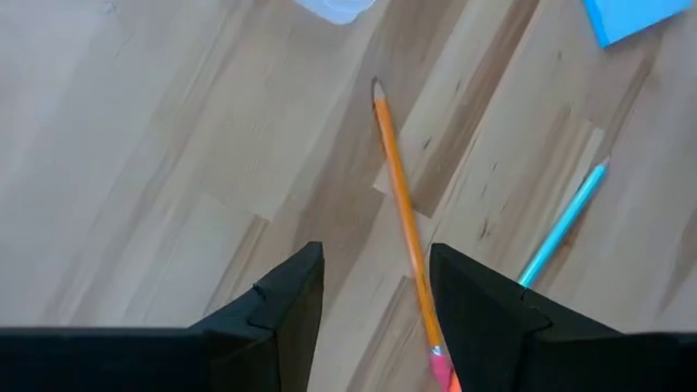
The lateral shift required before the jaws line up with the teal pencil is 15.7cm to the right.
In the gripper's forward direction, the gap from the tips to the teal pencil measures 13.6cm.
